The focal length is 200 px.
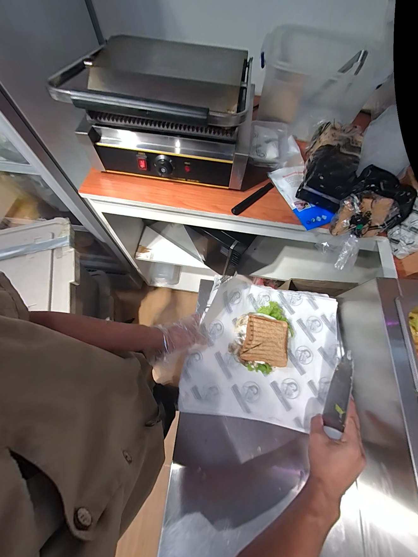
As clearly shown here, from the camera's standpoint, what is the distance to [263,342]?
0.470m

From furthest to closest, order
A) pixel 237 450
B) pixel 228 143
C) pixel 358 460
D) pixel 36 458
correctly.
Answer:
1. pixel 228 143
2. pixel 237 450
3. pixel 358 460
4. pixel 36 458

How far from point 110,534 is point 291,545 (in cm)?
24.8

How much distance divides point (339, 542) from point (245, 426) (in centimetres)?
25.3

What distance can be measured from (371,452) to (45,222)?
1128mm

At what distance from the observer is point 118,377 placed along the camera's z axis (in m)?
0.340

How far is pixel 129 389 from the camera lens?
0.350 metres

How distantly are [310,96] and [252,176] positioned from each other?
1.112 feet

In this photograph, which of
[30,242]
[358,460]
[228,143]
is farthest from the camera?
[30,242]

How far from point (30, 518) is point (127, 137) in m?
0.670

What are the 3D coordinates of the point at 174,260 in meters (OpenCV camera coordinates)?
(-0.173, -0.090, 1.002)

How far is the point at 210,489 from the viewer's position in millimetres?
401

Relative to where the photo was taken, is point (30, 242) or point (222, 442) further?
point (30, 242)

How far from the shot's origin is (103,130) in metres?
0.513

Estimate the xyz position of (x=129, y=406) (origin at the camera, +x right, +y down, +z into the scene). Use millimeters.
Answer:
(-130, 209, 331)

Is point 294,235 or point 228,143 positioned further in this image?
point 294,235

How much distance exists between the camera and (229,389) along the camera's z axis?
1.484 feet

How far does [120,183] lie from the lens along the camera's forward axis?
0.605 m

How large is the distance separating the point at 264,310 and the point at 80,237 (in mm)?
1018

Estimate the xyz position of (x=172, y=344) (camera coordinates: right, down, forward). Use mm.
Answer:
(-74, 134, 409)

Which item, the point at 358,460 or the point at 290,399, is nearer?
the point at 358,460

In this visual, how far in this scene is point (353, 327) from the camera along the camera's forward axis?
0.513 metres

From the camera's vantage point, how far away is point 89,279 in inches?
41.20
